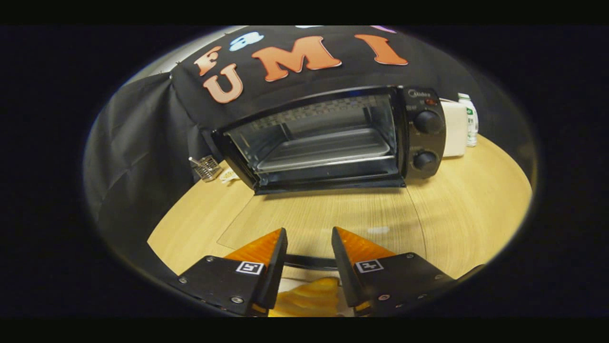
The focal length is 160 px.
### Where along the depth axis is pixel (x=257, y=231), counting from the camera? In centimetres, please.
24.1 centimetres.

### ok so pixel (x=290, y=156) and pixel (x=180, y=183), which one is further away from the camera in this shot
Pixel (x=180, y=183).

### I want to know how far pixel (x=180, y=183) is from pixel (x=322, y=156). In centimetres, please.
103.5 centimetres.

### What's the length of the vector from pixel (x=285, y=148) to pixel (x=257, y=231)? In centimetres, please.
20.7 centimetres.

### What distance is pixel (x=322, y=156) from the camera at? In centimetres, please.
24.8 centimetres.

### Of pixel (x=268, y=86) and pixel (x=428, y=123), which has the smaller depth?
Pixel (x=428, y=123).

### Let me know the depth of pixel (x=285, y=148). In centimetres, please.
33.9 centimetres.

